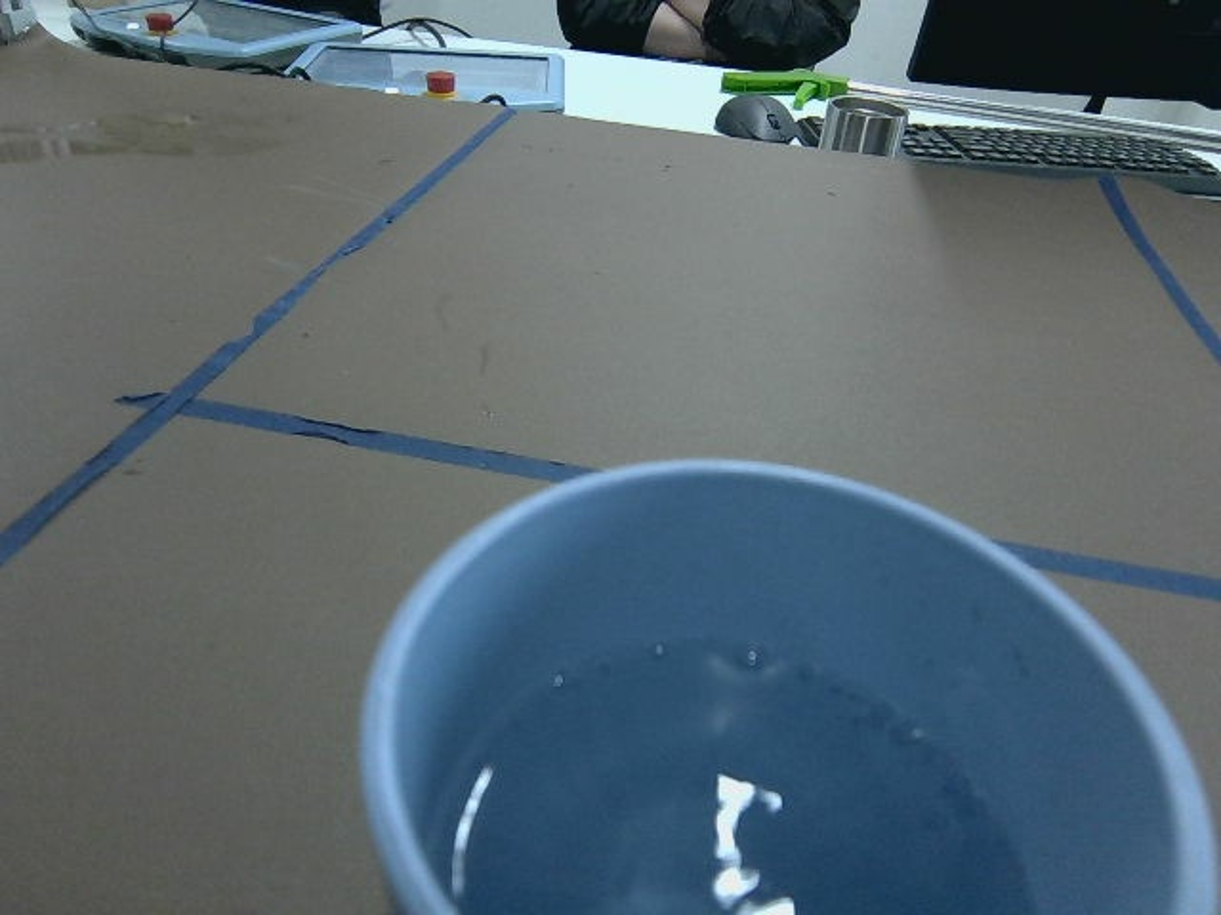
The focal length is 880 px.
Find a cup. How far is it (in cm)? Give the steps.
Pixel: (859, 124)
Edges: (825, 120), (902, 132)
Span in the image = √((902 - 825)² + (132 - 120)²) = 78 px
Real span ≈ 5.5 cm
Depth = focal length · real span / span in the image = 880 · 5.5 / 78 = 62.1 cm
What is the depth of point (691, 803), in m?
0.189
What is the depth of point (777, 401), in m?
0.335
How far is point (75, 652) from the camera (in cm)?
21.6
